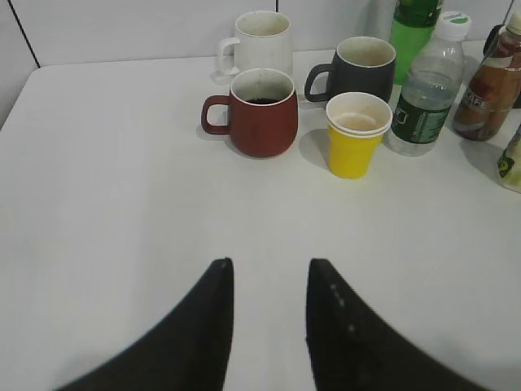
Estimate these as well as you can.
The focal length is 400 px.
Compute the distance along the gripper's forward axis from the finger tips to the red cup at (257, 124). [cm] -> 35.4 centimetres
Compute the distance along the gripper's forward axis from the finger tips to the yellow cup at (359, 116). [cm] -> 37.8 centimetres
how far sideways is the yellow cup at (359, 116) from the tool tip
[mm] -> 113 millimetres right
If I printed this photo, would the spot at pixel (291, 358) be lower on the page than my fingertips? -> yes
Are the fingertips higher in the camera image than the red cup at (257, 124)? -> no
